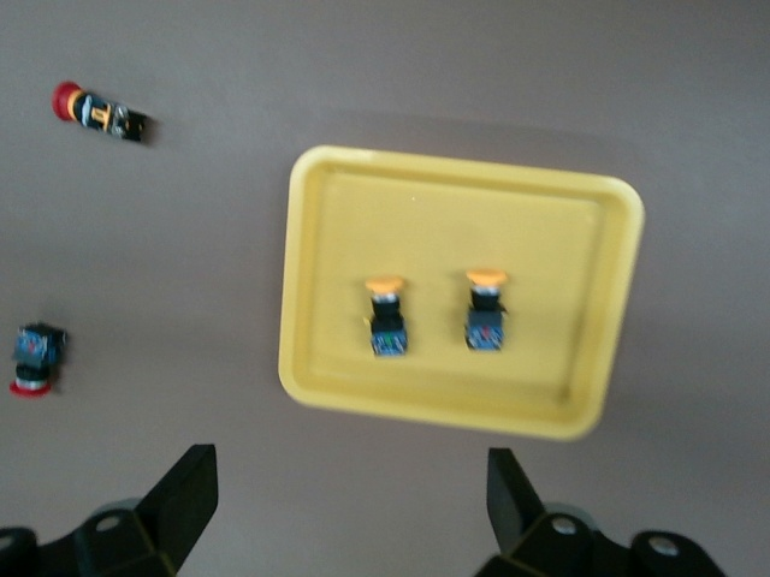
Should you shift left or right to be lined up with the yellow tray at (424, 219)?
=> right
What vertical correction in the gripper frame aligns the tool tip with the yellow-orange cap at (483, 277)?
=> up by 0.038 m
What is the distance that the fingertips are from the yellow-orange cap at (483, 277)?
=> 0.325 m
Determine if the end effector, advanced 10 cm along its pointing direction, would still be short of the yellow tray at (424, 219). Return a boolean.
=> true
